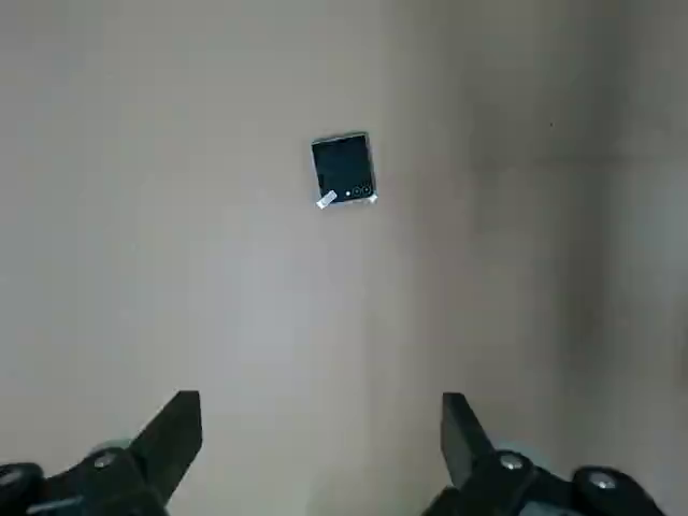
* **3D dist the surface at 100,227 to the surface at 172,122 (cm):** 17.9
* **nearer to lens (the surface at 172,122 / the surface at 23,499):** surface at 23,499
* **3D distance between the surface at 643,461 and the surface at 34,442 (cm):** 93.2
